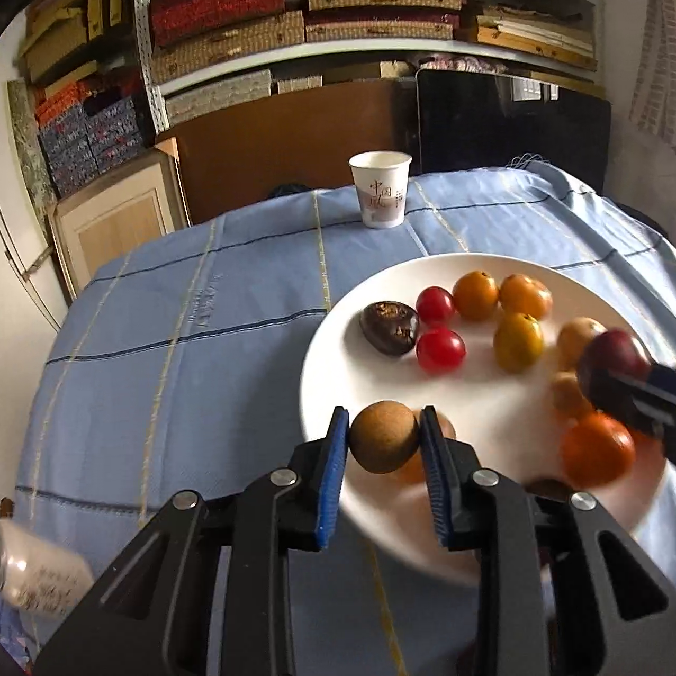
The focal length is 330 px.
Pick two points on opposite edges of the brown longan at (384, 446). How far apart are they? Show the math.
Actual size ≈ 2.7 cm
Endpoints: (384, 400), (384, 474)
Apparent size = 474 − 400 = 74 px
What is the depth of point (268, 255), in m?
0.360
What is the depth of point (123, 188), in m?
0.793
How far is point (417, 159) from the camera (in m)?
1.073
